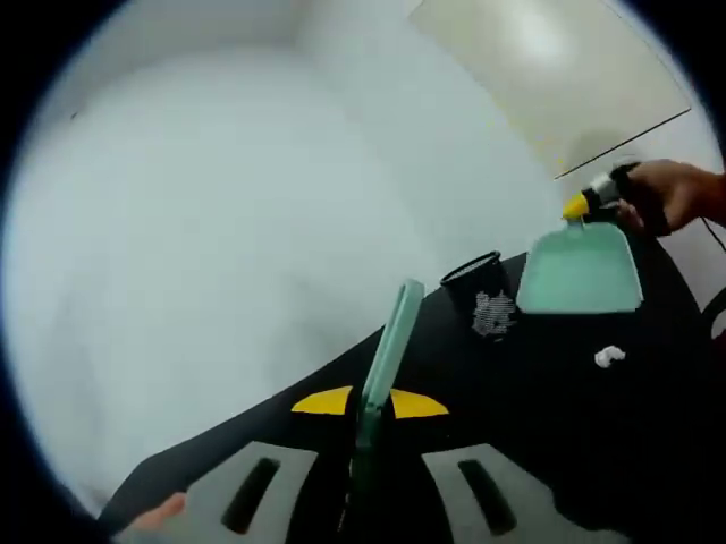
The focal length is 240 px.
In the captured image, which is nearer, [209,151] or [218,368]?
[218,368]

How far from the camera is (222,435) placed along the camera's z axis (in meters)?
0.342

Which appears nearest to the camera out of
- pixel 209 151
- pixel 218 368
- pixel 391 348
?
pixel 391 348

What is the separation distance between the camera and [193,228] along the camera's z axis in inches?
19.67

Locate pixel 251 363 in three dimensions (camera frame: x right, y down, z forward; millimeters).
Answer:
(-290, 212, 511)

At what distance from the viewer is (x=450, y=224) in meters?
0.791

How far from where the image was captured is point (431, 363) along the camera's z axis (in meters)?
0.308

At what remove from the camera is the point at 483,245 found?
72.6 centimetres

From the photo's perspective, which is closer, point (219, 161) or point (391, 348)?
point (391, 348)

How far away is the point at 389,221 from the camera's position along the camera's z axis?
83.5 centimetres

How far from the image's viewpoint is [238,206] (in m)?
0.578

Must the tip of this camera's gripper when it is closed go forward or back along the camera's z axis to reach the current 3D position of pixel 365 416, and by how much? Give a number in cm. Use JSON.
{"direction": "back", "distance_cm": 3.0}

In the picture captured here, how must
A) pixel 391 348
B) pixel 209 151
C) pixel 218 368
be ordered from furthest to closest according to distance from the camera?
pixel 209 151
pixel 218 368
pixel 391 348

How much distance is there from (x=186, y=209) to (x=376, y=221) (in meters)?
0.605

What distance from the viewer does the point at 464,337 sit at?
32.8 cm

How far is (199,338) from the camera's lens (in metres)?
0.457

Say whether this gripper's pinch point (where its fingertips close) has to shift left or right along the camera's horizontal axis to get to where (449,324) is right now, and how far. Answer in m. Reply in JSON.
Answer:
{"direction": "right", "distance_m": 0.150}

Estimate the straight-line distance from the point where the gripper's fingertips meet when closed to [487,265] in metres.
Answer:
0.219

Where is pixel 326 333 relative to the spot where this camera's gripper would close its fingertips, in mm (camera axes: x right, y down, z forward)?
(-115, 104, 506)

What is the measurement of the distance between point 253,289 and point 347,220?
14.29 inches

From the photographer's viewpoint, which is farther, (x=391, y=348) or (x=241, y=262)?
(x=241, y=262)

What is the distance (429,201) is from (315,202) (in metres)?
0.398

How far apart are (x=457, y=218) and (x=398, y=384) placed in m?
0.634

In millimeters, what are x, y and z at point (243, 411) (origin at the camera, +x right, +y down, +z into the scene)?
(-308, 331, 459)

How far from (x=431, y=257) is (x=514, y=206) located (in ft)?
1.243

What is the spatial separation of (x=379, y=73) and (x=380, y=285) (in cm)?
83.1

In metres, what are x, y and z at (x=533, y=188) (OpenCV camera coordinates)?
(0.460, -0.247, 0.524)
